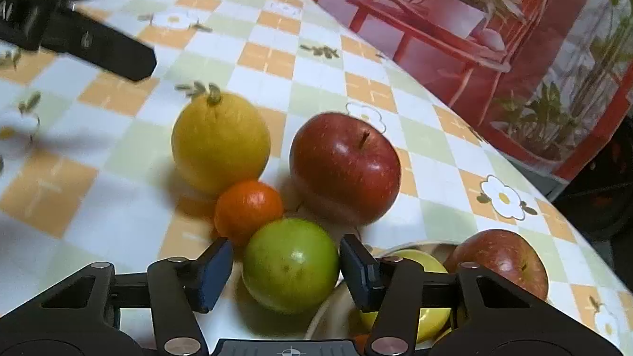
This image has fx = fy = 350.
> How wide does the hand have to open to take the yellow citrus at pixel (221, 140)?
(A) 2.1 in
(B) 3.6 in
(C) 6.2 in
A
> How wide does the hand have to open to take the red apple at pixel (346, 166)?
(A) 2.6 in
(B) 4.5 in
A
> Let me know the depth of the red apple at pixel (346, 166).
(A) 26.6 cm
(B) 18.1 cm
B
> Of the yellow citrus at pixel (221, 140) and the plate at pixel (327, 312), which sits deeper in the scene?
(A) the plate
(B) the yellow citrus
B
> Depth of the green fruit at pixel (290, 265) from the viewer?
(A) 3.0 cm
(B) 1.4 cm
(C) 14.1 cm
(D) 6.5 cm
C
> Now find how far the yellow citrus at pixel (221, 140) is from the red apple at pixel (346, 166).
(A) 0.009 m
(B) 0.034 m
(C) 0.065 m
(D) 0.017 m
C
